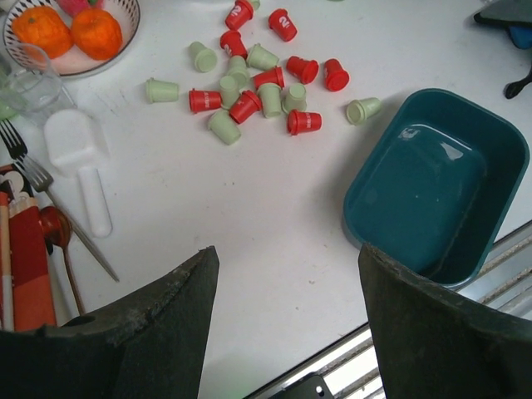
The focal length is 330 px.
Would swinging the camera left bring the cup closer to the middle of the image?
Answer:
no
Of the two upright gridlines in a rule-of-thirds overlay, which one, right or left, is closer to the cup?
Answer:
right
